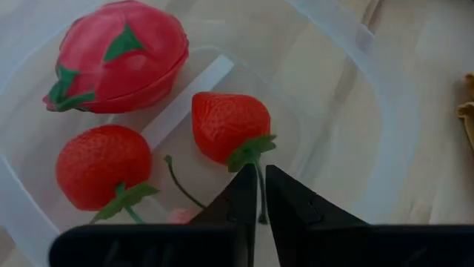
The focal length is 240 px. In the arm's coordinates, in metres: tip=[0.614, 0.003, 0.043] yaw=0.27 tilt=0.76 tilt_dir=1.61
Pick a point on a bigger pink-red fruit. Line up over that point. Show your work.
Bigger pink-red fruit: pixel (121, 55)
Spot straight below the gripper: (241, 190)
Error right in the picture ≈ -0.066 m
Error up in the picture ≈ 0.048 m
Picture right, in the arm's axes = (cos(yaw), sin(yaw)) = (cos(0.27), sin(0.27)) = (0.964, 0.267)
Picture up, in the arm's axes = (-sin(yaw), cos(yaw)) = (-0.267, 0.964)
Move = error right × picture right + error up × picture up = -0.066 × (0.964, 0.267) + 0.048 × (-0.267, 0.964) = (-0.076, 0.029) m
Target = tip + move = (0.614, 0.003) + (-0.076, 0.029) = (0.538, 0.032) m
Length of the move = √((-0.076)² + 0.029²) = 0.081 m
Lined up already (within 0.02 m)? 0.081 ≥ 0.02, so no
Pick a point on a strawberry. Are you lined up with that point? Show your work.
Strawberry: pixel (227, 127)
Spot straight below the gripper: (241, 190)
Error right in the picture ≈ -0.016 m
Error up in the picture ≈ 0.024 m
Picture right, in the arm's axes = (cos(yaw), sin(yaw)) = (cos(0.27), sin(0.27)) = (0.964, 0.267)
Picture up, in the arm's axes = (-sin(yaw), cos(yaw)) = (-0.267, 0.964)
Move = error right × picture right + error up × picture up = -0.016 × (0.964, 0.267) + 0.024 × (-0.267, 0.964) = (-0.022, 0.019) m
Target = tip + move = (0.614, 0.003) + (-0.022, 0.019) = (0.592, 0.022) m
Length of the move = √((-0.022)² + 0.019²) = 0.029 m
Lined up (within 0.02 m)? 0.029 ≥ 0.02, so no
